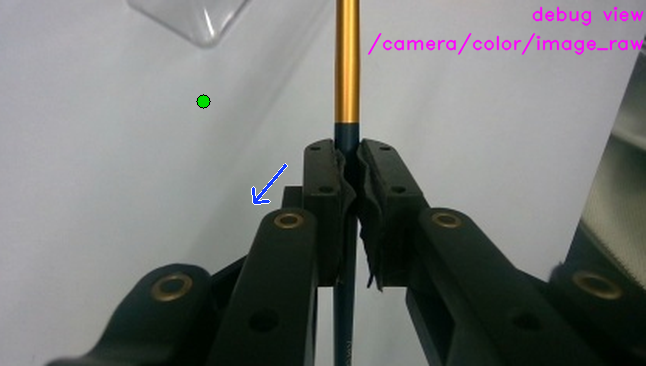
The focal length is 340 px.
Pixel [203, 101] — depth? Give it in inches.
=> About 7 in.
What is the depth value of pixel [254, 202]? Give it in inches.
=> It's about 7 in away.
